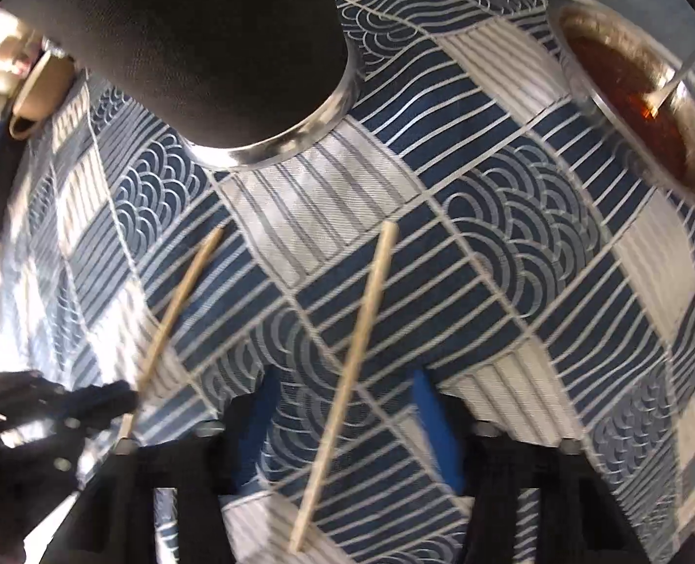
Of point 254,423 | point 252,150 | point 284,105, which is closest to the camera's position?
point 254,423

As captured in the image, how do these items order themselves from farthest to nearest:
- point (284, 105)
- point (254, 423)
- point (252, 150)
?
point (252, 150) > point (284, 105) > point (254, 423)

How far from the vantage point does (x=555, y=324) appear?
11.3cm

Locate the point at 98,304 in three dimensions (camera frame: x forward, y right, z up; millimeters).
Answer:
(155, -171, -13)

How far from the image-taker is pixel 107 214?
0.519 feet

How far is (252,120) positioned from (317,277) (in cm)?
7.6

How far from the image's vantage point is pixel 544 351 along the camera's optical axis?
113 mm

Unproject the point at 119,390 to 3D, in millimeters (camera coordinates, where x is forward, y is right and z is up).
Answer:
(131, -135, -62)

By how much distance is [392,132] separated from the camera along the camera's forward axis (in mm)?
130

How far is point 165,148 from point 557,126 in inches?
9.00

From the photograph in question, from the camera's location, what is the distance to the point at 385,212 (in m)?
0.128

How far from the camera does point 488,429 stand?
0.076m

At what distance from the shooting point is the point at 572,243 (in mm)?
113

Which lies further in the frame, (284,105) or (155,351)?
(155,351)

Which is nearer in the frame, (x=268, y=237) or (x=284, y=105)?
(x=284, y=105)

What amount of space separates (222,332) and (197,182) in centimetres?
8.4

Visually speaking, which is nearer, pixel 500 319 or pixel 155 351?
pixel 500 319

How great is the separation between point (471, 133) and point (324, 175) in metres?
0.075

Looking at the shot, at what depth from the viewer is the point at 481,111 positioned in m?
0.124

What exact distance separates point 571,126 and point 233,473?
0.212 metres

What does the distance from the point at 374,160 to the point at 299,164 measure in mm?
36

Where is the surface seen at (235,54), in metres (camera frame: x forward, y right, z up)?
(0.074, -0.037, 0.077)

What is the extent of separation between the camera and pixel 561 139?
115mm
